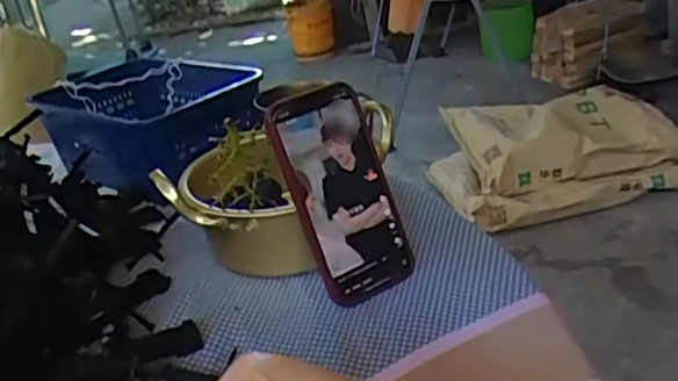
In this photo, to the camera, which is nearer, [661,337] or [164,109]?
[164,109]

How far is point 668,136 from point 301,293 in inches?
85.02

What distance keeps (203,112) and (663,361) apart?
1.288m

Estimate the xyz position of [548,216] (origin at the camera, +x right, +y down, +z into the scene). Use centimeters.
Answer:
(65.5, 8.2, 209.6)

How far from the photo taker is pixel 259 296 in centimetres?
53.5

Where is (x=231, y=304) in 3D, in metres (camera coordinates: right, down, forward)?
(-0.085, 0.090, 0.529)

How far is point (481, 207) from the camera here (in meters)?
2.037

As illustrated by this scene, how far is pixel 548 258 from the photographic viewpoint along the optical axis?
194.0cm

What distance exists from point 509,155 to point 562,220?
265 mm

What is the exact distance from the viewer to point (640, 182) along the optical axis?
216.3 centimetres

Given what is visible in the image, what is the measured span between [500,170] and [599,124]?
412mm

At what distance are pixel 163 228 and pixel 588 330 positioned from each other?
1.287 meters

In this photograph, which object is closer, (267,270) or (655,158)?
(267,270)

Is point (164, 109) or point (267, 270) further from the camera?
point (164, 109)

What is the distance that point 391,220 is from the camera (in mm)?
528

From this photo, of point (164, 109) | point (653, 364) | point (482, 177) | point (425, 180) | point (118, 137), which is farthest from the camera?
point (425, 180)

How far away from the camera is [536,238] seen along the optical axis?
202.6cm

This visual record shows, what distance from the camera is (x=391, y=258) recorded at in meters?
0.529

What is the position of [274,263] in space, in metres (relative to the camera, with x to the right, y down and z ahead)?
(-0.053, 0.059, 0.547)

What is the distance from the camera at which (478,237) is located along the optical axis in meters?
0.573

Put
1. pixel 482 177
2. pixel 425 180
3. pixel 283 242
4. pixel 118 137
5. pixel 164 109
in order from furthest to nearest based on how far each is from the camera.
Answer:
pixel 425 180
pixel 482 177
pixel 164 109
pixel 118 137
pixel 283 242

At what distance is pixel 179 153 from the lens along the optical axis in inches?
27.35

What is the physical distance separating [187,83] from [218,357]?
0.494 meters
